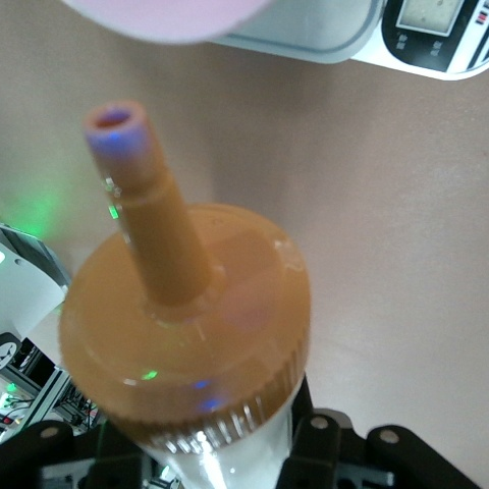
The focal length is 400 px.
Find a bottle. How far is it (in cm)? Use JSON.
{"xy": [186, 313], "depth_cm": 8.4}
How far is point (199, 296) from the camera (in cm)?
8.6
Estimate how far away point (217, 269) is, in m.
0.09
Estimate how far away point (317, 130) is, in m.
0.24
